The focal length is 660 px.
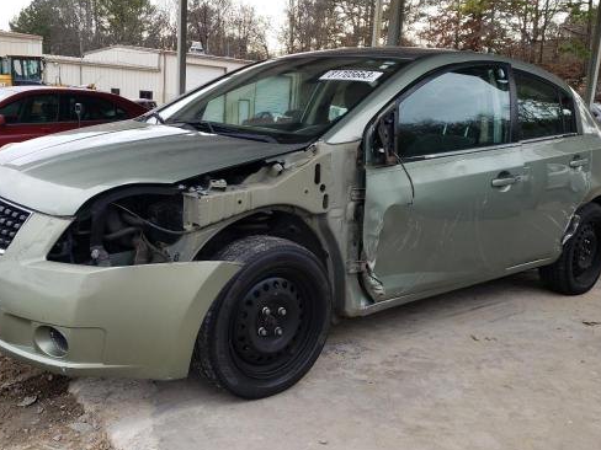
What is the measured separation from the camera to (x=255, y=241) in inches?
112

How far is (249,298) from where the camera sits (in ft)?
9.22

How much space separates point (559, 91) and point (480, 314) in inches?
62.7

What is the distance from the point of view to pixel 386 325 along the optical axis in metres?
4.00

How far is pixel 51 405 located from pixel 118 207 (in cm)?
103

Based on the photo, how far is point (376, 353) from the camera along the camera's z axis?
3.57 m

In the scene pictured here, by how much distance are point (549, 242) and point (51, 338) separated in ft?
10.5

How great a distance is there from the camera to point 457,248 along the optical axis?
12.1ft

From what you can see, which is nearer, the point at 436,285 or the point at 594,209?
the point at 436,285

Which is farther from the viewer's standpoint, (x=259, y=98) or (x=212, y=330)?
(x=259, y=98)

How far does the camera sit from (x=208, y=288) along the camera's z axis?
8.58ft

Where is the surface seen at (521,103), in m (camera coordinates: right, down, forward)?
(1.36, -0.74, 4.11)

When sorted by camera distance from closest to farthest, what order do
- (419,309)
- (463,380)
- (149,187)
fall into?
(149,187) → (463,380) → (419,309)

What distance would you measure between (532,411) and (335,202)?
1325 millimetres

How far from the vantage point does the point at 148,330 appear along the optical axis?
2.53 metres

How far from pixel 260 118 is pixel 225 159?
841 mm

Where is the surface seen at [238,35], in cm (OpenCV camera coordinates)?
(-453, -1380, 4791)

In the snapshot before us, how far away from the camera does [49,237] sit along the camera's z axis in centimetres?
248

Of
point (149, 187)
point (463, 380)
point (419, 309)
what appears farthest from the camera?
point (419, 309)

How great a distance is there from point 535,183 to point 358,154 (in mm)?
1461

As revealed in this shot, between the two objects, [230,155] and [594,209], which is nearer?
[230,155]

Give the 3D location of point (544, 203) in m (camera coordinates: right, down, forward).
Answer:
(1.53, -0.13, 4.19)

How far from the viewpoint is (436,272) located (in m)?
3.63
